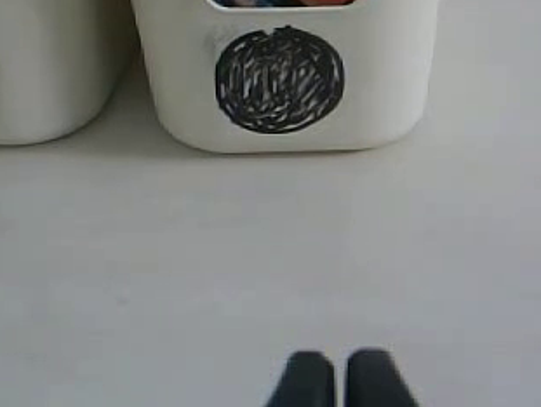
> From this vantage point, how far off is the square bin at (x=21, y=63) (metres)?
0.469
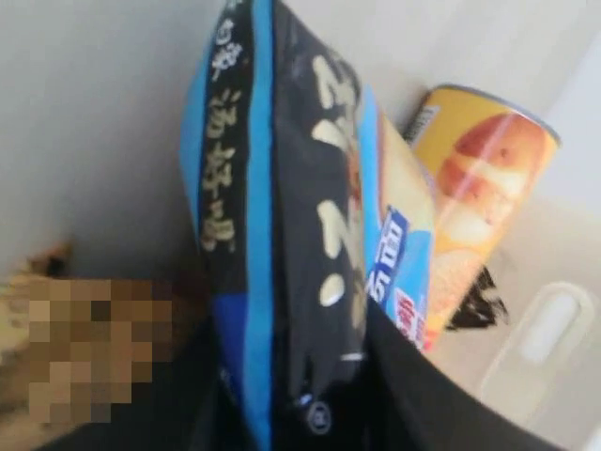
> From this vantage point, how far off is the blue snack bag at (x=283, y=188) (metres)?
0.071
